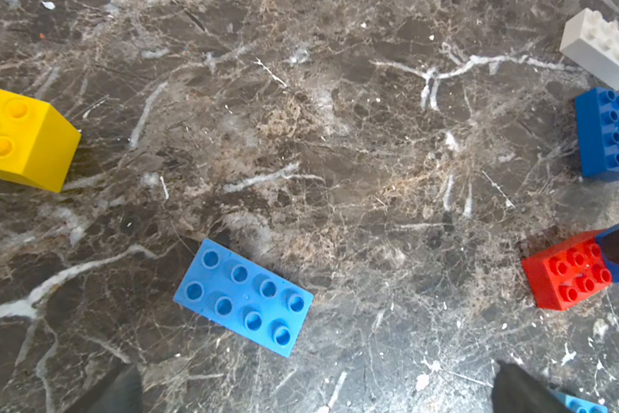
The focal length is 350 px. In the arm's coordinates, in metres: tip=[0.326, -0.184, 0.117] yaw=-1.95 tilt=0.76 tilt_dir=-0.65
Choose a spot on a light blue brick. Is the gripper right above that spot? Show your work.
Light blue brick: at (243, 297)
Where the gripper would land: (273, 339)
Gap right in the image ~ -0.015 m
Gap up in the image ~ 0.019 m
Image right, in the arm's axes = (cos(yaw), sin(yaw)) = (cos(-1.95), sin(-1.95)) = (-0.370, -0.929)
Image up, in the arm's axes = (-sin(yaw), cos(yaw)) = (0.929, -0.370)
Move = gap right * image right + gap up * image up = -0.015 * (-0.370, -0.929) + 0.019 * (0.929, -0.370) = (0.023, 0.007) m
Target = tip + move = (0.326, -0.184) + (0.023, 0.007) = (0.349, -0.177) m
Length of the move = sqrt(0.023**2 + 0.007**2) = 0.024 m
Lined up (within 0.02 m)? 0.024 >= 0.02, so no
